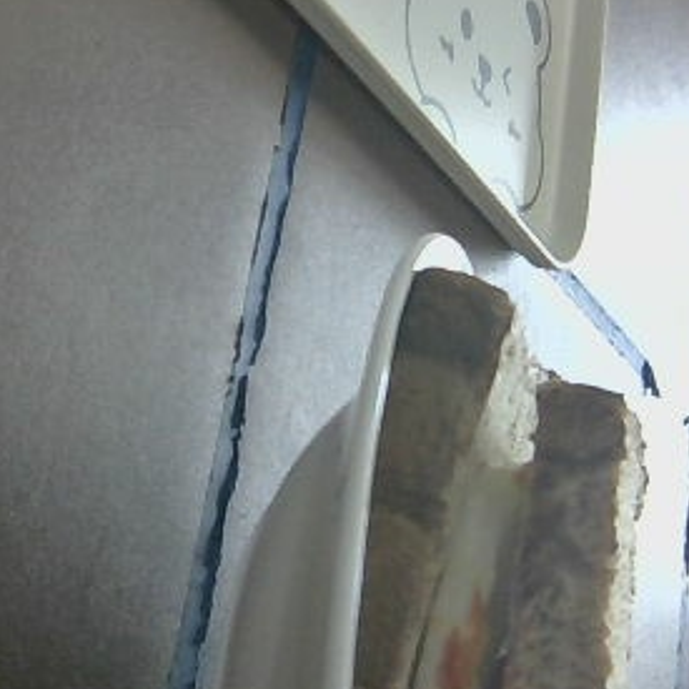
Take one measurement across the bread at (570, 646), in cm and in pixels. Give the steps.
Real span ≈ 1.7 cm
Edges: (509, 642), (626, 651)
Apparent span = √((626 − 509)² + (651 − 642)²) = 117 px
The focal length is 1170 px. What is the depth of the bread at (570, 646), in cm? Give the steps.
Distance = focal length × real span ÷ apparent span = 1170 × 1.7 ÷ 117 = 17.0 cm
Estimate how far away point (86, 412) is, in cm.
22.5
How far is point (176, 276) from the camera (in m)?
0.249
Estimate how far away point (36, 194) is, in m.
0.217
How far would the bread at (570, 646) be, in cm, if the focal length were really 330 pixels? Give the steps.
Distance = focal length × real span ÷ apparent span = 330 × 1.7 ÷ 117 = 4.8 cm
